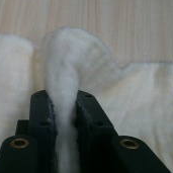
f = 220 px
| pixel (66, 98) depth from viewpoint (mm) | 95 |
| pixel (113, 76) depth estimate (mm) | 117 |
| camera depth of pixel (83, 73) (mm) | 110 |
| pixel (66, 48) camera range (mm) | 107 |
